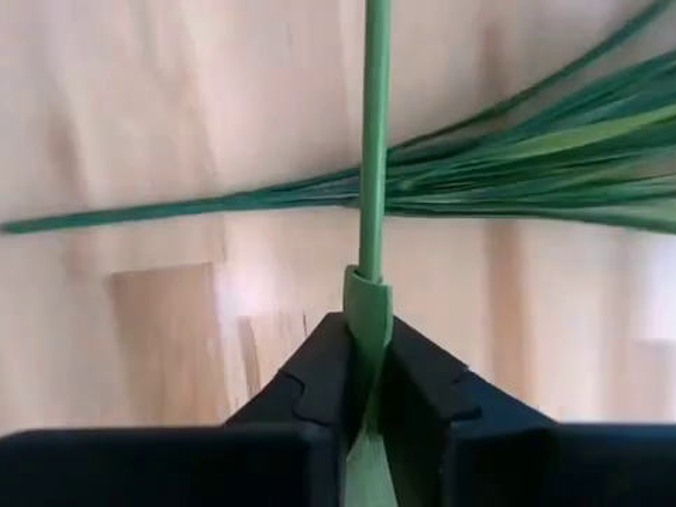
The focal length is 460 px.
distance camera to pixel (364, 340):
0.088 m
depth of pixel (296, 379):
0.070 m
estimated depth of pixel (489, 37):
0.153 m
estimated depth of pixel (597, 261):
0.172 m
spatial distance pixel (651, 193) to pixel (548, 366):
0.073 m
